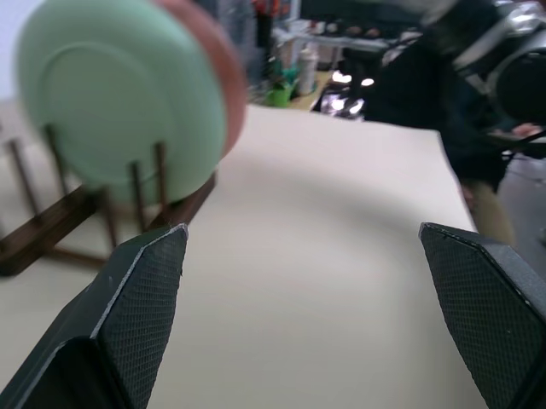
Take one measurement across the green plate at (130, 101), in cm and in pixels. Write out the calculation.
Actual size ~ 18.2 cm
Edges: (22, 101), (222, 101)
Apparent size = 222 - 22 = 200 px
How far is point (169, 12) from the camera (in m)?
0.299
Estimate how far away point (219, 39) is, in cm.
30.9
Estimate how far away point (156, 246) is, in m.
0.080
